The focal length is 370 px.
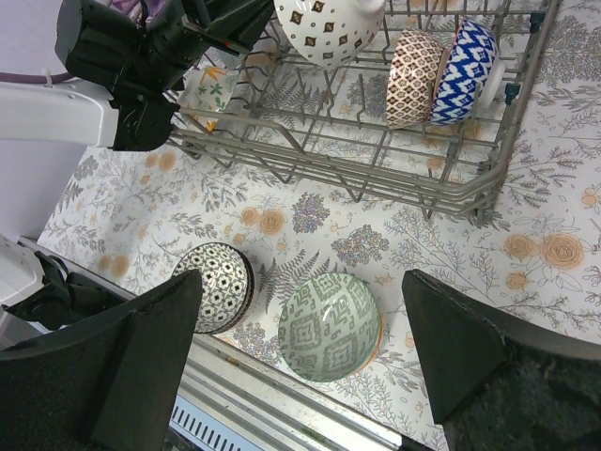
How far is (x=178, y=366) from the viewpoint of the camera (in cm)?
12.4

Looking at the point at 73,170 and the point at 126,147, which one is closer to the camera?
the point at 126,147

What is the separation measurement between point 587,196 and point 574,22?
0.24 m

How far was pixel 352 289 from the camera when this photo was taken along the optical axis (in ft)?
1.36

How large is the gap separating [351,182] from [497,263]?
20.6 centimetres

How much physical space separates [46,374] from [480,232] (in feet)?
1.45

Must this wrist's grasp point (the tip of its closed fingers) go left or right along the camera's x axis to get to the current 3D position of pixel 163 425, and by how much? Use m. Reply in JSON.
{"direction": "left", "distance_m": 0.042}

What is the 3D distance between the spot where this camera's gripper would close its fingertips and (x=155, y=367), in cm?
6.5

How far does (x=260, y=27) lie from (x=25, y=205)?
27.20 inches

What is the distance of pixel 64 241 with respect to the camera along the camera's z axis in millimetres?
701

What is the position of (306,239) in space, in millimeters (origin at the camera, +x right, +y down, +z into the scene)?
(4, 13, 509)

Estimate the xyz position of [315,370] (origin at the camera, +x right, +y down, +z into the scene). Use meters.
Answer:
(0.013, 0.149, 0.388)

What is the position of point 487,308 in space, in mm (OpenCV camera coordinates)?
(50, 21, 99)

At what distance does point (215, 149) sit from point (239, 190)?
0.325 feet

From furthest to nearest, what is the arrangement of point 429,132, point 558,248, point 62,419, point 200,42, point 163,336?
point 429,132, point 558,248, point 200,42, point 163,336, point 62,419

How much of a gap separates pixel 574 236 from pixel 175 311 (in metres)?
0.43

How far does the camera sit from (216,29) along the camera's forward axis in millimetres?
328

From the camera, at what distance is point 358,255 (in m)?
0.47

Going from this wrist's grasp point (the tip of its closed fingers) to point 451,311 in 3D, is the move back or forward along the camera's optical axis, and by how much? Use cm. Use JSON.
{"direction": "back", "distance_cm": 4.8}

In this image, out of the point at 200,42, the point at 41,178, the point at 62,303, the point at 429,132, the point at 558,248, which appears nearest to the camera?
the point at 200,42

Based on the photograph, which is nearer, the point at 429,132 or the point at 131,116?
the point at 131,116

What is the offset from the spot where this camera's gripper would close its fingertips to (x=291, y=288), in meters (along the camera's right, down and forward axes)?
(-0.016, 0.061, 0.344)

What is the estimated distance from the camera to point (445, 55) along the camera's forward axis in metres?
0.39

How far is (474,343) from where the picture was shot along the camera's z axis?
3.46 inches

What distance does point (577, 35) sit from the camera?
457 millimetres

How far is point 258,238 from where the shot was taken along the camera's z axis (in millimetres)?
539
